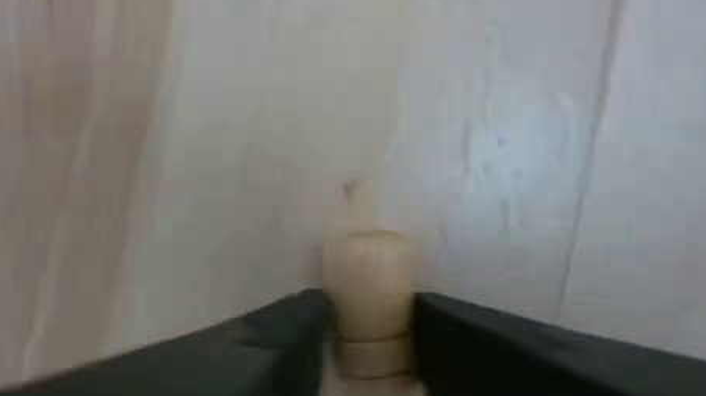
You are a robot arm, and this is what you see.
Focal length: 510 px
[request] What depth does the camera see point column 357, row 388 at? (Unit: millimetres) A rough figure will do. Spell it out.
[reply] ninety-eight millimetres
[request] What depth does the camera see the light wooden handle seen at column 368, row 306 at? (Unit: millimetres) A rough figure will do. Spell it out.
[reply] ninety-five millimetres
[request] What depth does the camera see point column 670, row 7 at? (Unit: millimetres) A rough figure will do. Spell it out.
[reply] one hundred two millimetres
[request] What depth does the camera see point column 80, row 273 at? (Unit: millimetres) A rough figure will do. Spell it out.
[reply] ninety-eight millimetres
